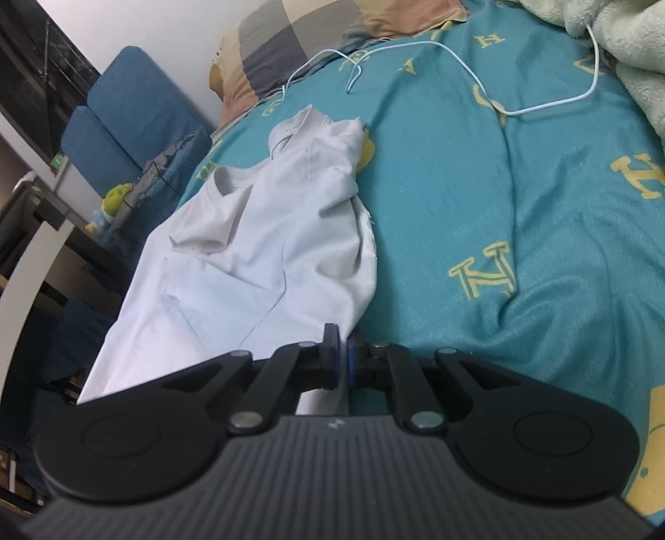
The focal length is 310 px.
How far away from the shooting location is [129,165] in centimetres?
107.9

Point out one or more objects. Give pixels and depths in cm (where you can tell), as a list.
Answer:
- checked pillow (315, 46): 61.3 cm
- fluffy blanket (623, 46)
- desk (29, 266)
- shirt (257, 266): 23.5 cm
- blue chair (129, 116): 95.8 cm
- white cable (548, 106)

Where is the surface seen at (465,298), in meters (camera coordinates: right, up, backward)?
(0.068, -0.021, -0.153)

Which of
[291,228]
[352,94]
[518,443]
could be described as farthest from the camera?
[352,94]

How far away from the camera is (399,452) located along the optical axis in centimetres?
4.6

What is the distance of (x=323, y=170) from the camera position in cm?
24.0

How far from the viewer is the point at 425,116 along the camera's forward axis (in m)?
0.288

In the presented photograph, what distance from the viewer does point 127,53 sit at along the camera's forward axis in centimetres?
80.1

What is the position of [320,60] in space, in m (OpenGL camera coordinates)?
(-0.039, 0.453, -0.601)

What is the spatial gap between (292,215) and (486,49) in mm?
372

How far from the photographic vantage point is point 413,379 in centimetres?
7.4

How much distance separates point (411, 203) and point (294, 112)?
0.356 m

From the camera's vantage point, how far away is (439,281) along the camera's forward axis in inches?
6.73

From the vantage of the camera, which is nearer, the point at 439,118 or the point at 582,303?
the point at 582,303

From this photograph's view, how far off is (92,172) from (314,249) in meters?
1.504

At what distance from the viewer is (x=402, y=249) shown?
200 mm

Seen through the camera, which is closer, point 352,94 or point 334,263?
point 334,263

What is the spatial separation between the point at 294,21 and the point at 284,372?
845mm
